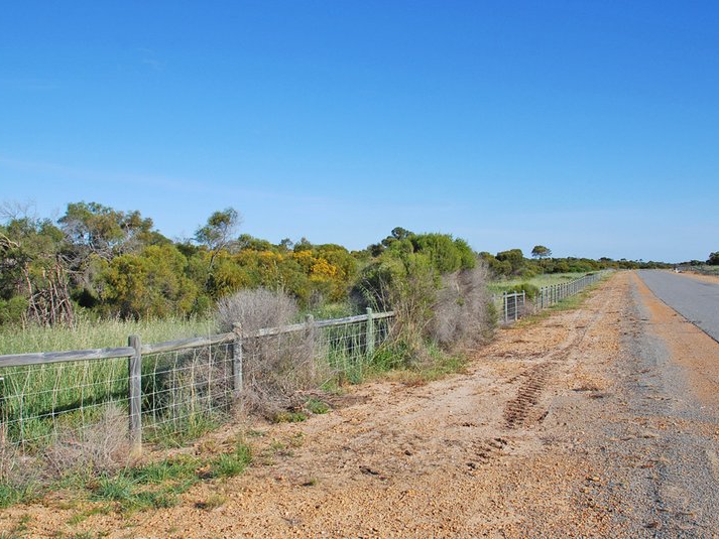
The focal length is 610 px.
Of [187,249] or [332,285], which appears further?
[187,249]

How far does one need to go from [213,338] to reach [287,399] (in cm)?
150

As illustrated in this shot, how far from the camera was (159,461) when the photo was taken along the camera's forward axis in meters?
6.49

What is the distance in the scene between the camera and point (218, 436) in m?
7.62

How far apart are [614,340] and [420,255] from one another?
7214 mm

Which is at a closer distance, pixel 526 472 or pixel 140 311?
pixel 526 472

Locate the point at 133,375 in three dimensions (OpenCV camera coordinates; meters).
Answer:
(-2.57, 1.20, 6.92)

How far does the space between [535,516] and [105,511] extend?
3586mm

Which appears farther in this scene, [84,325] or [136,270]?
[136,270]

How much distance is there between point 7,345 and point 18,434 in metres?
2.68

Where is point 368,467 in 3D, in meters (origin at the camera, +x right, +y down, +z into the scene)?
(0.09, 2.07, 6.33)

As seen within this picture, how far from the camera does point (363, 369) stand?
38.7 ft

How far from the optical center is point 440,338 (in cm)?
1456

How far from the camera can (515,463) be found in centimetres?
638

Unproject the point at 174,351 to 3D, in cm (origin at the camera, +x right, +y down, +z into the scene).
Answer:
(-246, 109, 812)

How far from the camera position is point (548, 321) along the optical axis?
24803 mm

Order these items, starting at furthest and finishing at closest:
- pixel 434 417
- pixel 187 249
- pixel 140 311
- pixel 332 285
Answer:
pixel 187 249 → pixel 332 285 → pixel 140 311 → pixel 434 417

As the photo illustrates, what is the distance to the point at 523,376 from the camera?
471 inches

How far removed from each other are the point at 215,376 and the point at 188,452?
72.9 inches

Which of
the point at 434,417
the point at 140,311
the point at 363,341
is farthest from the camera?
the point at 140,311

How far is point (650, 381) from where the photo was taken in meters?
11.0

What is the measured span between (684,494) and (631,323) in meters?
18.8

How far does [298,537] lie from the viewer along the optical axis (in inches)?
183
